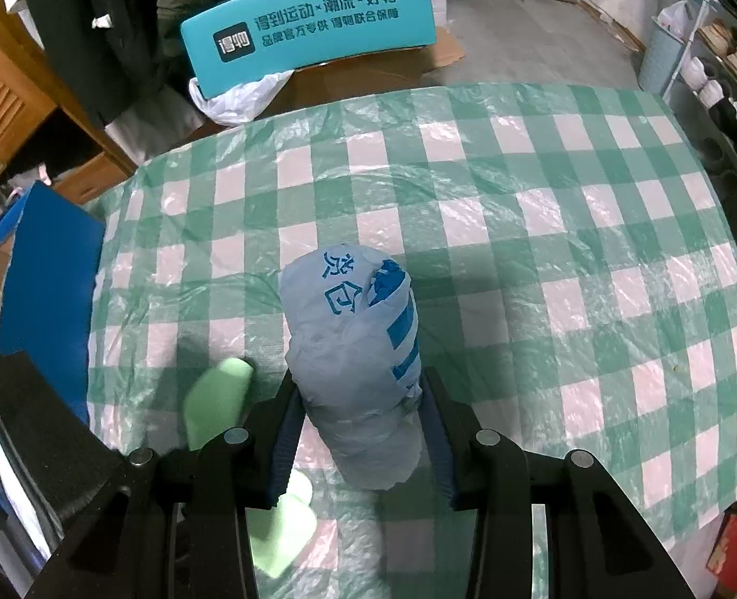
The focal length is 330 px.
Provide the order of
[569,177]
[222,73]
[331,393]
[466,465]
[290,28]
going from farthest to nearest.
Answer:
1. [222,73]
2. [290,28]
3. [569,177]
4. [331,393]
5. [466,465]

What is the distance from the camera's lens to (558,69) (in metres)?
0.696

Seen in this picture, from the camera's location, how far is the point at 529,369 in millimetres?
183

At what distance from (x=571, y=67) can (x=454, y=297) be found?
1.068 meters

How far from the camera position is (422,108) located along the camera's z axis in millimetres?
227

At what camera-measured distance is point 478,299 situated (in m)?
0.202

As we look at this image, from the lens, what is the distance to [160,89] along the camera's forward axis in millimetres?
393

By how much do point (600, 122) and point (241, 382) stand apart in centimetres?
35.8

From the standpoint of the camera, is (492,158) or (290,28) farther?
(290,28)

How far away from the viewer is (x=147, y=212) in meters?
0.246

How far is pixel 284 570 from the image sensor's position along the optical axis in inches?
6.00

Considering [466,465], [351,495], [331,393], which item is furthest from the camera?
[351,495]

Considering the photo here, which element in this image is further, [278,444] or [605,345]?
[605,345]

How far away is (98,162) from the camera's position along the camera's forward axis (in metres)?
0.587

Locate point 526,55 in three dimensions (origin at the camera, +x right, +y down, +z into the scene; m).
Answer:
(0.507, -0.769, 0.729)

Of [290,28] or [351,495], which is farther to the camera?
[290,28]

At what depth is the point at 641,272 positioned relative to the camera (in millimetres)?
178

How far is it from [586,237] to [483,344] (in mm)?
113

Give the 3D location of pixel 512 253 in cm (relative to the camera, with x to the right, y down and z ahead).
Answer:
(9.7, -3.0, 20.4)

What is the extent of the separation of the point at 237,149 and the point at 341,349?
238mm

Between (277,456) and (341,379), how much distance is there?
3.0 centimetres

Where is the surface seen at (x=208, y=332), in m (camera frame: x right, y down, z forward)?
(-0.117, 0.025, 0.219)

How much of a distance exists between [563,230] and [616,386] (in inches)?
4.52
